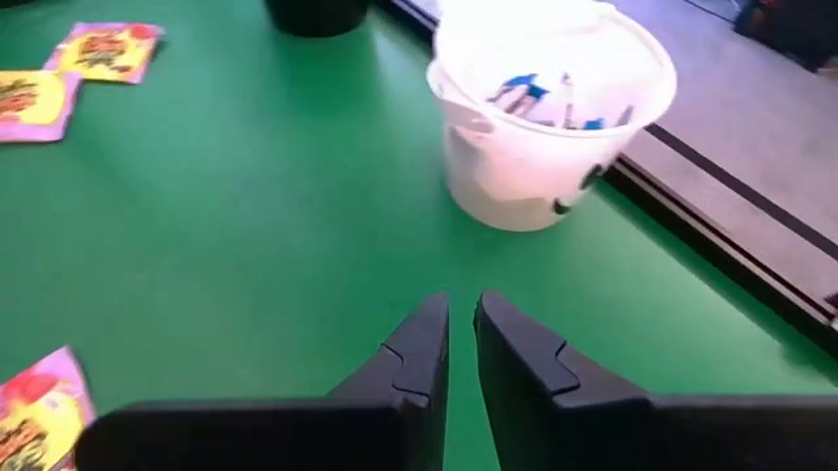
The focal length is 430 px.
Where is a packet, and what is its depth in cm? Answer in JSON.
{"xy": [106, 50], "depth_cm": 38.9}
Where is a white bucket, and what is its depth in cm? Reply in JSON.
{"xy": [525, 165], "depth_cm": 24.9}
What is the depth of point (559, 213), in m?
0.311
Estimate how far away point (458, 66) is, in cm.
29.7
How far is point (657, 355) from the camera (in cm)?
27.7
